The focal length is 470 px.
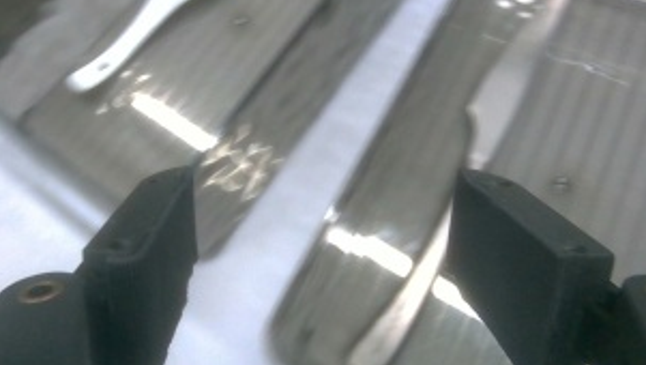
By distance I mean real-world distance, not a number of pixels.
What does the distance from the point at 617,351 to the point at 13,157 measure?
285mm

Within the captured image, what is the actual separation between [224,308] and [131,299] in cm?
15.7

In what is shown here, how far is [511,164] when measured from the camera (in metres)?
0.236

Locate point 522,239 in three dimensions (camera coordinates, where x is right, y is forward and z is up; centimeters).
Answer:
(3.2, 7.9, -0.9)

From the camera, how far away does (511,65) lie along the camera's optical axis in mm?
257

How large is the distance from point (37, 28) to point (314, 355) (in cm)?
26.0

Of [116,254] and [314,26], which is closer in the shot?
[116,254]

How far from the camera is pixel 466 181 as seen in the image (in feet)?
0.315

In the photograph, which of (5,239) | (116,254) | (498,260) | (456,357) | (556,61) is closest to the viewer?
(116,254)

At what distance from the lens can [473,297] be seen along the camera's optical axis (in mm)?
94

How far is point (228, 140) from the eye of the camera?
24.6cm

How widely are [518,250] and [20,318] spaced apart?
7.5cm

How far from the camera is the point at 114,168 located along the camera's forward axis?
243 millimetres

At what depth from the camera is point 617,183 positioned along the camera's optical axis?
0.231 m

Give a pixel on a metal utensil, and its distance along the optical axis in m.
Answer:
(410, 301), 0.214 m

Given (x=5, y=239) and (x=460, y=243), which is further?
(x=5, y=239)

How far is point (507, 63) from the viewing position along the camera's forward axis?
258 mm

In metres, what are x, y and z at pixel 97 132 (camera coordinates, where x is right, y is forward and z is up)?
(-0.127, 0.252, 0.028)
